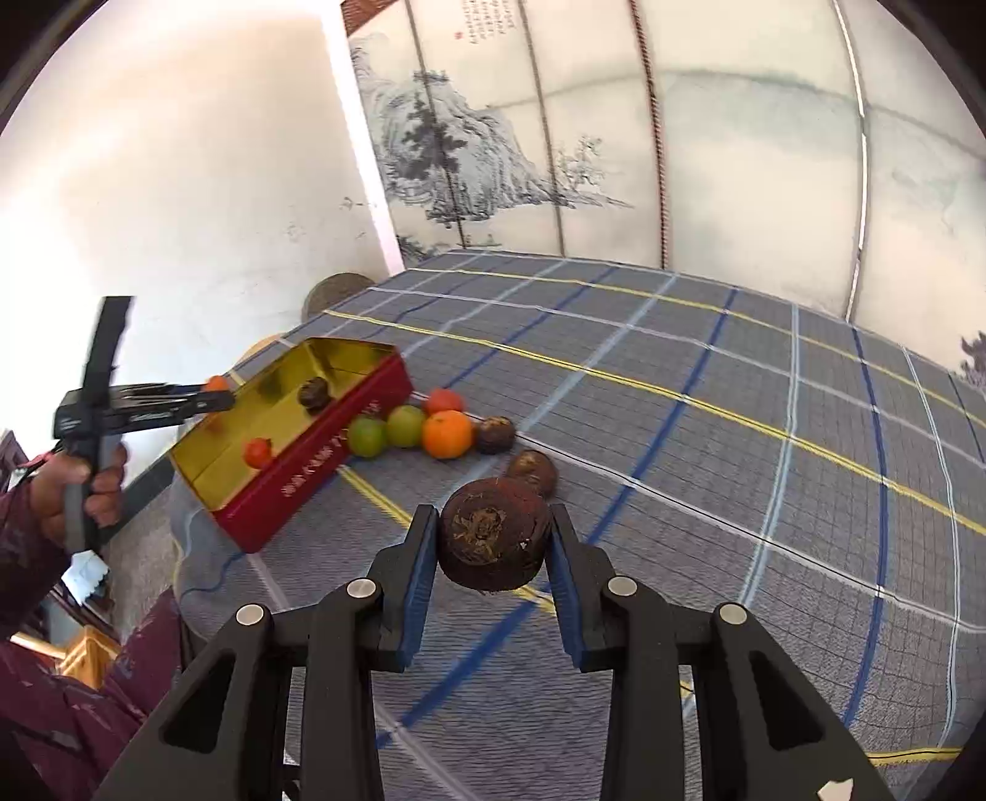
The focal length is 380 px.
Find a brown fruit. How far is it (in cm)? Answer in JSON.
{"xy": [493, 535], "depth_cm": 10.2}
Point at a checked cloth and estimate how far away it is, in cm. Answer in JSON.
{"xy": [740, 469], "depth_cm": 23.7}
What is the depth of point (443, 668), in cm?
17.1
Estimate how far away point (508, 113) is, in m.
1.002
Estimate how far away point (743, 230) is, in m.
0.643
